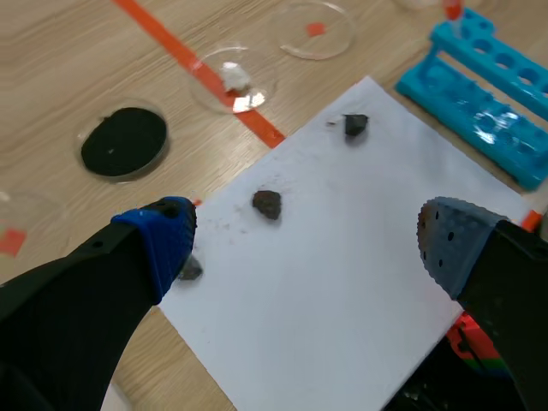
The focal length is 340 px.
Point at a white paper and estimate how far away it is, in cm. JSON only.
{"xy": [360, 282], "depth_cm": 27.3}
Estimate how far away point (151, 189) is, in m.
0.302
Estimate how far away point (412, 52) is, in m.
0.372
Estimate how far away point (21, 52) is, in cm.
36.3
